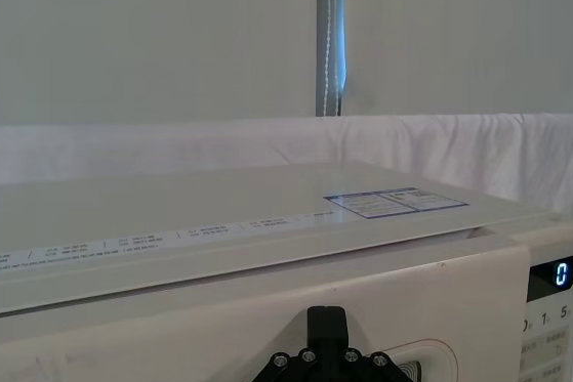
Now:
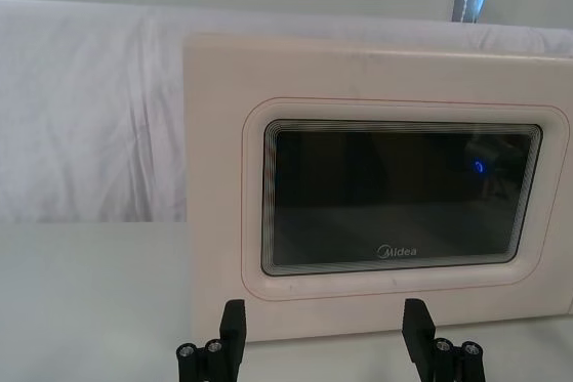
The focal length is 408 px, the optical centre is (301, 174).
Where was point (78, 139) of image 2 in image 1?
out of view
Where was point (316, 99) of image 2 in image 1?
out of view
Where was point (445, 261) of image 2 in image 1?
out of view
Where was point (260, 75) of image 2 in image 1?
out of view
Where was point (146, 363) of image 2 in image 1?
out of view
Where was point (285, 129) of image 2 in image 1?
out of view
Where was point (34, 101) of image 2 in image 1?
out of view
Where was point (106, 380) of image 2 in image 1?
out of view
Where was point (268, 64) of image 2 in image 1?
out of view
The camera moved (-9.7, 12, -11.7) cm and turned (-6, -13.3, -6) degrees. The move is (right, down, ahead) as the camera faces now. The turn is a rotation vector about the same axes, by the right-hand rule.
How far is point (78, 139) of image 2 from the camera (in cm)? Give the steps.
In image 1: out of view, so can't triangulate
Depth ≈ 61.7 cm
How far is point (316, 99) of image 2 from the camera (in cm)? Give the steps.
In image 1: out of view, so can't triangulate
Depth ≈ 27.8 cm
